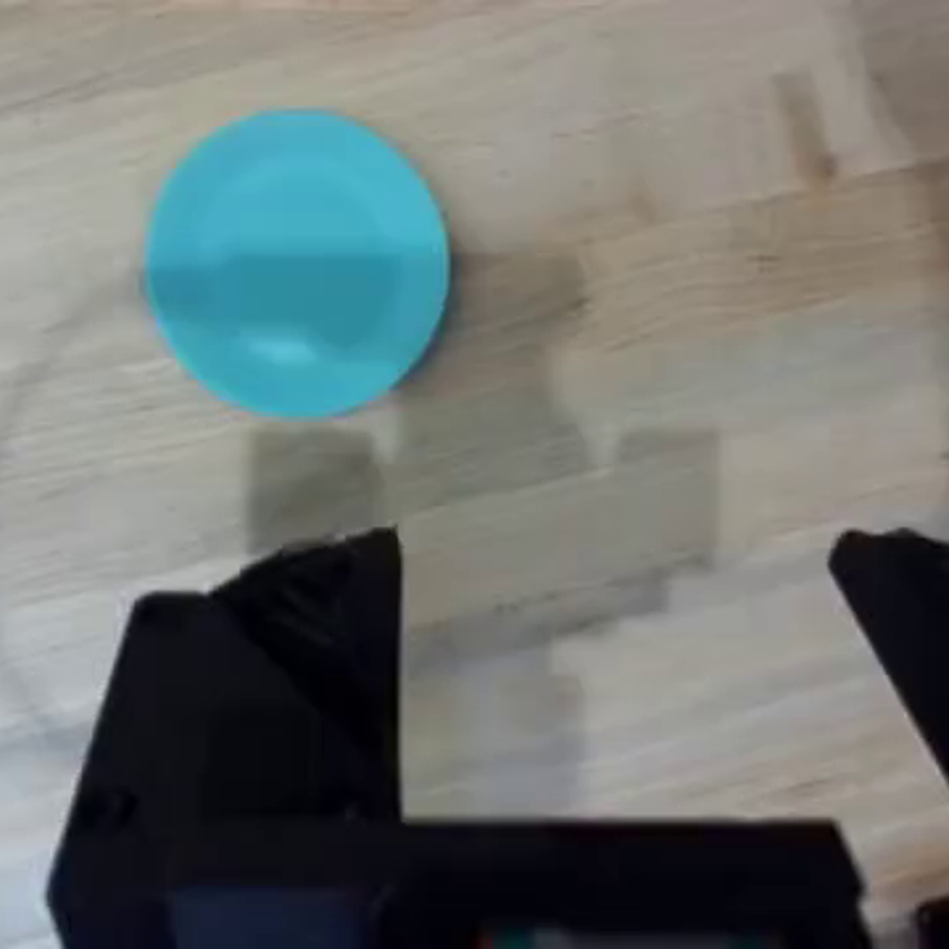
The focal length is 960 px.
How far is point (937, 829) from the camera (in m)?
0.426
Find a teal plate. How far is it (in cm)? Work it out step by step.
Position in the image: (296, 259)
Edge pixels: (143, 264), (449, 264)
Span in the image = 449 - 143 = 306 px
Actual span ≈ 11.7 cm
Distance from the camera = focal length · actual span / span in the image = 960 · 11.7 / 306 = 36.7 cm
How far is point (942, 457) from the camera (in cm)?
40.5
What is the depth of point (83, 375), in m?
0.374
